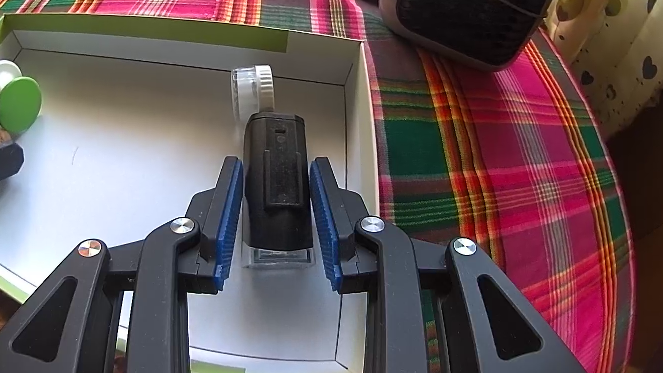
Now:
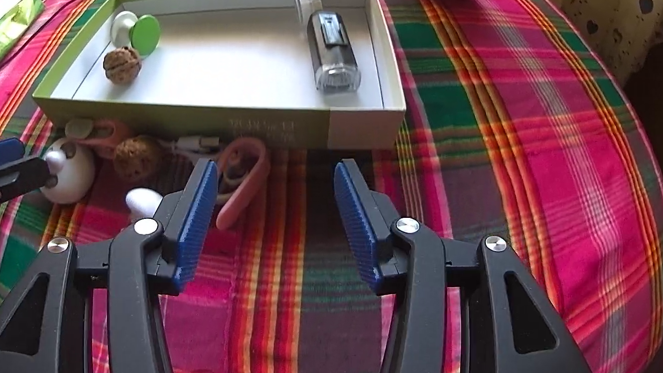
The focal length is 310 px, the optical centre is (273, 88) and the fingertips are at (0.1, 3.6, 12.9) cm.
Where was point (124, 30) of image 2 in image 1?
out of view
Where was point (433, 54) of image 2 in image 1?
[434, 189]
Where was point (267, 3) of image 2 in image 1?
[198, 61]
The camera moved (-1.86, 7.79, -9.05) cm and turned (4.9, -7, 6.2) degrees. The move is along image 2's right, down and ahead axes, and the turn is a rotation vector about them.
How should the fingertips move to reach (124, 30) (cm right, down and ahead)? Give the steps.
Match in image 1: out of view, so can't triangulate
Estimated depth ~ 23.2 cm
Right of the camera ~ -12.3 cm
Down from the camera ~ -4.8 cm
Offset = (right, down, depth) - fingertips = (-12.3, -4.8, 23.2) - (0.1, 3.6, 12.9) = (-12.4, -8.4, 10.3) cm
Is that point where the fingertips would close? no
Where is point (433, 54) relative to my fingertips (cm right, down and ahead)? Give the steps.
Match in image 1: (434, 189)
Lens distortion: too large to triangulate
Estimated depth ~ 21.2 cm
Right of the camera ~ 12.2 cm
Down from the camera ~ -2.6 cm
Offset = (right, down, depth) - fingertips = (12.2, -2.6, 21.2) - (0.1, 3.6, 12.9) = (12.1, -6.2, 8.3) cm
Is that point where the fingertips would close? no
